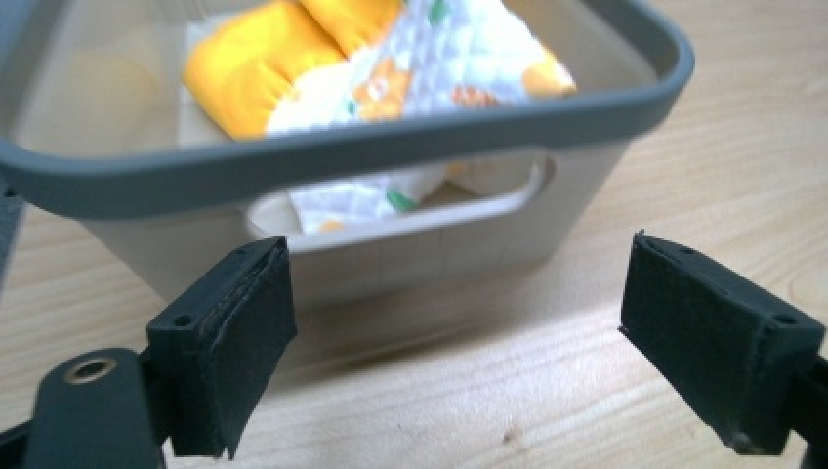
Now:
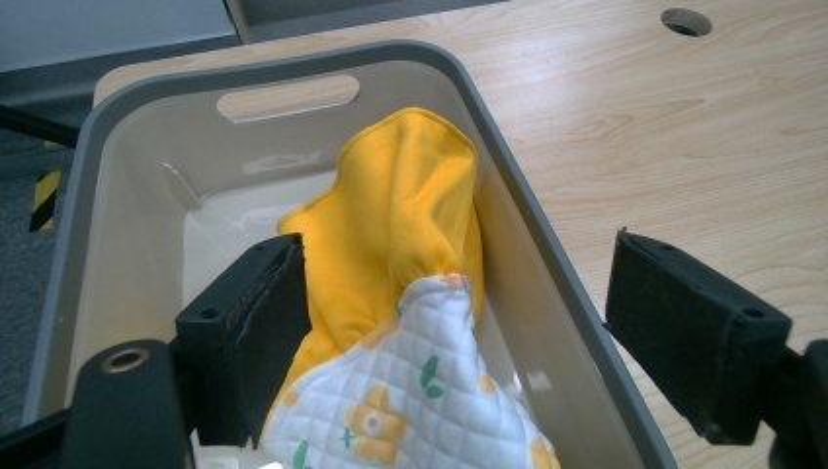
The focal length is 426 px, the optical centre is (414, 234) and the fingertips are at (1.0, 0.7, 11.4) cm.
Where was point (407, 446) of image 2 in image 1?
[413, 91]
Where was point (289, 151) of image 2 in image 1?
out of view
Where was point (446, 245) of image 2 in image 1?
out of view
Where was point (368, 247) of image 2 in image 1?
out of view
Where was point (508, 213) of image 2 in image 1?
out of view
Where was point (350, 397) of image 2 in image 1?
[356, 82]
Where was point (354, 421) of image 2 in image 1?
[359, 94]
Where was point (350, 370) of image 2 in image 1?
[355, 67]
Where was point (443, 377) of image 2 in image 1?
[450, 8]
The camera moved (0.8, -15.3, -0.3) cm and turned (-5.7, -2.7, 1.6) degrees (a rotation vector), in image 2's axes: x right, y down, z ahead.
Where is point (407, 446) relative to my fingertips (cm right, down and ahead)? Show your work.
Match in image 1: (413, 91)
Lens distortion: small
Corrected for the turn = (413, 91) rotated by (5.7, 2.7, -1.6) degrees = (429, 42)
Parallax in y = 42 − 446 = -404 px
Pixels from centre = 42 − 234 = -192 px
Depth = (focal length × move down − pixels from centre × move ahead) ÷ parallax = (426 × (-15.3) − (-192) × (-0.3)) ÷ (-404) = (-6517.8 − 57.6) ÷ (-404) = -6575.4 ÷ (-404) = 16.3 cm
Right of the camera = (x − centre x) × depth ÷ focal length = (407 − 414) × 16.3 ÷ 426 = -0.3 cm
Down from the camera = (y − centre y) × depth ÷ focal length = (446 − 234) × 16.3 ÷ 426 = 8.1 cm
Offset = (right, down, depth) − fingertips = (-0.3, 8.1, 16.3) − (1.0, 0.7, 11.4) = (-1.3, 7.4, 4.9) cm
Between the fingers? no
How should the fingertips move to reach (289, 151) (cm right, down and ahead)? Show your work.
Match in image 1: out of view, so can't triangulate
Estimated depth ≈ 28.2 cm
Right of the camera = (x − centre x) × depth ÷ focal length = (289 − 414) × 28.2 ÷ 426 = -8.3 cm
Down from the camera = (y − centre y) × depth ÷ focal length = (151 − 234) × 28.2 ÷ 426 = -5.5 cm
Offset = (right, down, depth) − fingertips = (-8.3, -5.5, 28.2) − (1.0, 0.7, 11.4) = (-9.3, -6.2, 16.8) cm
Between the fingers? no
